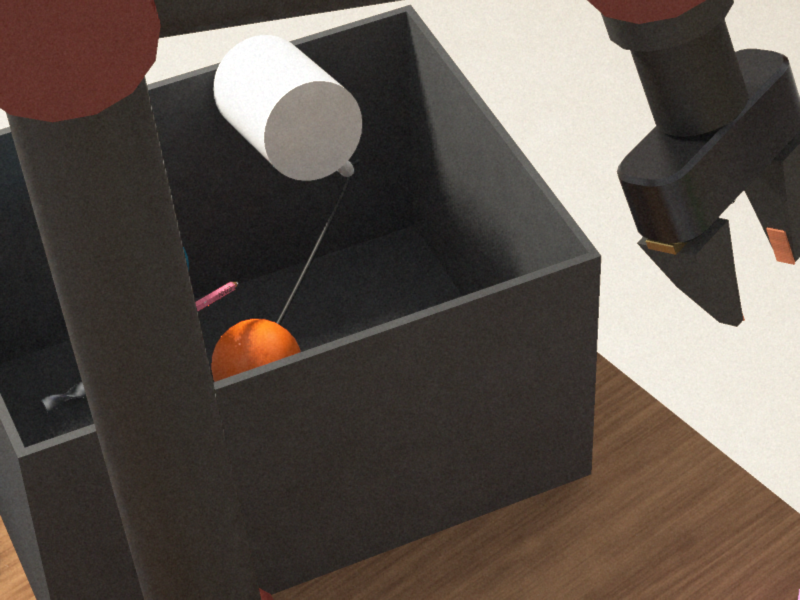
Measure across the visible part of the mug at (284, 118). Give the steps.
Actual size: about 7.1 cm
Edges: (258, 150), (325, 72)
Apparent size = sqrt((325 - 258)^2 + (150 - 72)^2) = 103 px
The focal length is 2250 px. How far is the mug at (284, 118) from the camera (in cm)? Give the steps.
Distance from the camera = focal length * actual size / apparent size = 2250 * 7.1 / 103 = 155.1 cm
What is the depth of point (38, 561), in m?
1.45
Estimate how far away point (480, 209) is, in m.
1.65
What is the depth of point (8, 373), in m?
1.71
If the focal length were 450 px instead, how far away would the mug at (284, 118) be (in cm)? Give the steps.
Distance from the camera = focal length * actual size / apparent size = 450 * 7.1 / 103 = 31.0 cm
